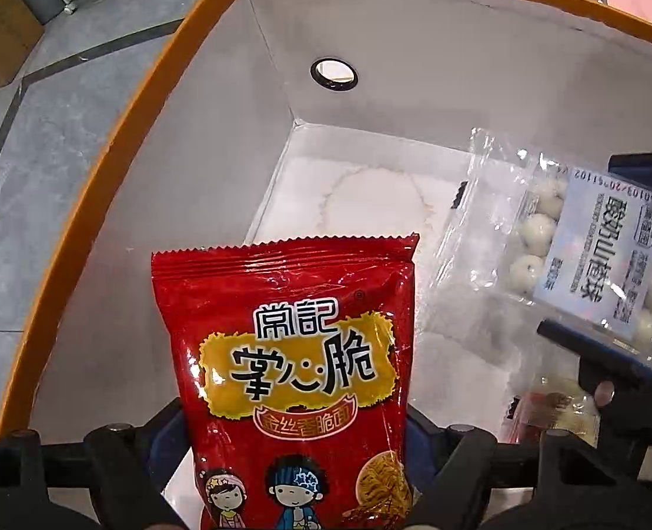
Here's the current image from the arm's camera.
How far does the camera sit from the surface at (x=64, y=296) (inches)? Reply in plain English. The depth of the surface at (x=64, y=296) is 4.2 in.
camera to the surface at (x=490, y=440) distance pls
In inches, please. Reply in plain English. The surface at (x=490, y=440) appears at a camera distance of 3.5 in.
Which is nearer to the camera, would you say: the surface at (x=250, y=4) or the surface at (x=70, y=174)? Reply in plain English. For the surface at (x=250, y=4) versus the surface at (x=70, y=174), closer to the camera is the surface at (x=250, y=4).
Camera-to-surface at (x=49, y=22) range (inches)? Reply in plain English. The surface at (x=49, y=22) lies at roughly 42.9 in from the camera.
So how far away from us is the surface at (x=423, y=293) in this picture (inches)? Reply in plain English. In this image, the depth of the surface at (x=423, y=293) is roughly 7.9 in.
